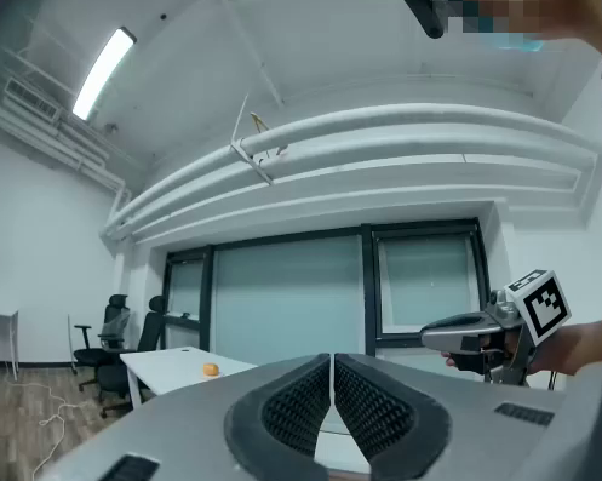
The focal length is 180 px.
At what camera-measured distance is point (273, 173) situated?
1241 millimetres

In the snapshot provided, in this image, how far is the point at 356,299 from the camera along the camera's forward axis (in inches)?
52.89

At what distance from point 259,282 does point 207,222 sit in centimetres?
80.4

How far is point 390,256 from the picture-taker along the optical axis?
4.390 feet

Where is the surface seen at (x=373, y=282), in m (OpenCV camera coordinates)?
(0.541, 0.314, 1.265)

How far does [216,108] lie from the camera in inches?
78.81

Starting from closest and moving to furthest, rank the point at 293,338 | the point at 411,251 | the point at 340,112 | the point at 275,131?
1. the point at 340,112
2. the point at 275,131
3. the point at 411,251
4. the point at 293,338

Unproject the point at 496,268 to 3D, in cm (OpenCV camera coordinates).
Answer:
(132.7, 15.1, 82.5)

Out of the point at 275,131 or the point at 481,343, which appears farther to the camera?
the point at 275,131

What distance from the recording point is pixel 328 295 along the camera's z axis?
4.750 feet

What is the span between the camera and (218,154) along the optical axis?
3.617 feet

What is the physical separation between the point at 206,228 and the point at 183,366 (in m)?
1.245

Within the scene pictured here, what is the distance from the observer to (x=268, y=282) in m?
1.713

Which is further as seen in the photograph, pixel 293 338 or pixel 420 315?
pixel 293 338

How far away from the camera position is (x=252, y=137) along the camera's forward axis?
101.8 centimetres

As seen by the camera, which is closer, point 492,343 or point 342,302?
point 492,343

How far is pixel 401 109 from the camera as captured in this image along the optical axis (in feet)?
2.348

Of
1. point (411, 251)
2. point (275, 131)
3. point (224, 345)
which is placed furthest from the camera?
point (224, 345)

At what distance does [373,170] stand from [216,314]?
205.1cm

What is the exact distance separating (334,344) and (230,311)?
3.713ft

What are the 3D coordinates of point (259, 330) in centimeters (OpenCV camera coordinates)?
(-41.0, 83.6, 160.6)

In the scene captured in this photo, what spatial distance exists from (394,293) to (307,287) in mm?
731

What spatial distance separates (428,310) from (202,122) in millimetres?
3278
